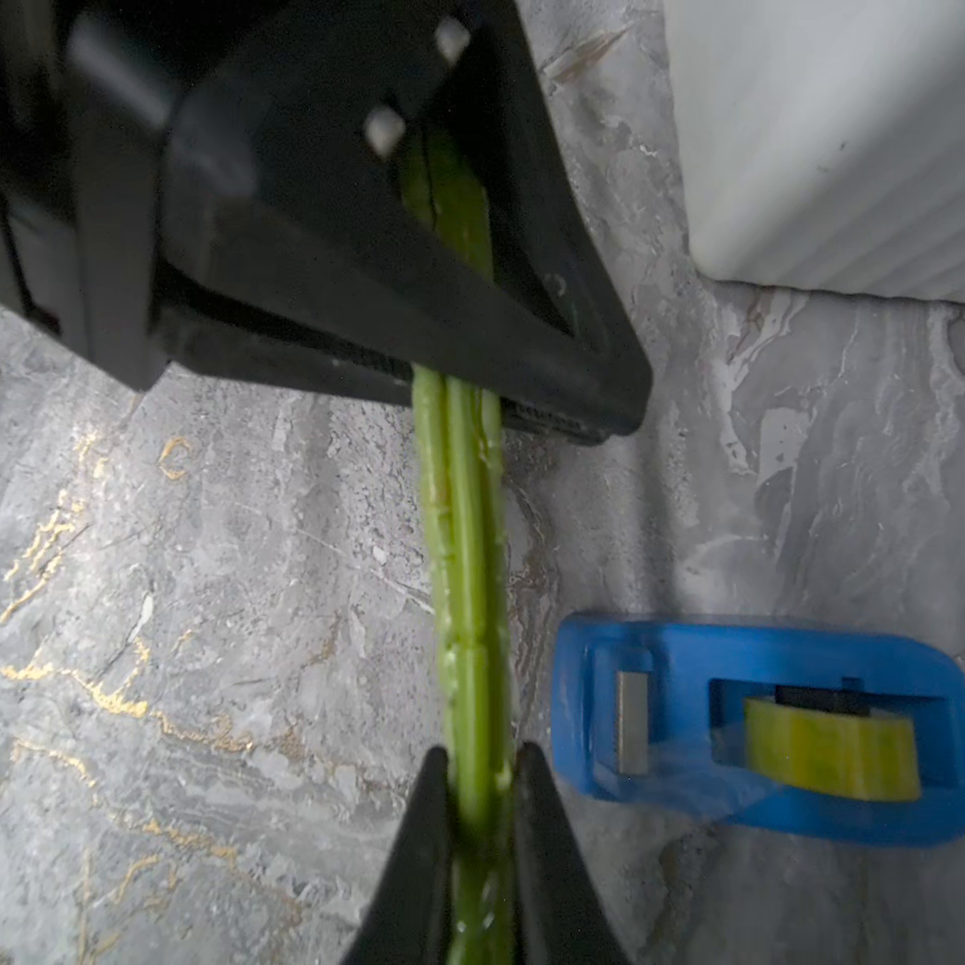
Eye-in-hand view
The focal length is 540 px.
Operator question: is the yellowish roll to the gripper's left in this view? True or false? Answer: false
